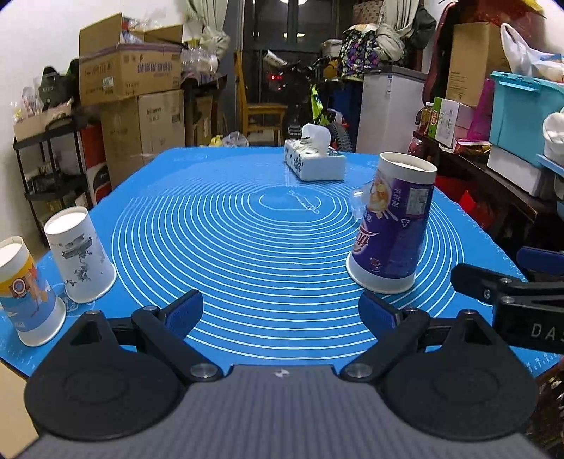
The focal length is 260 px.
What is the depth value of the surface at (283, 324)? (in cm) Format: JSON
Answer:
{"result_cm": 21.0}
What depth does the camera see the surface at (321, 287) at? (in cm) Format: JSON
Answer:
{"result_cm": 25.2}
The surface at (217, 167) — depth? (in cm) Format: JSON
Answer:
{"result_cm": 54.8}
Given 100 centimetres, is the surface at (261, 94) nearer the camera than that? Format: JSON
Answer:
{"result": false}
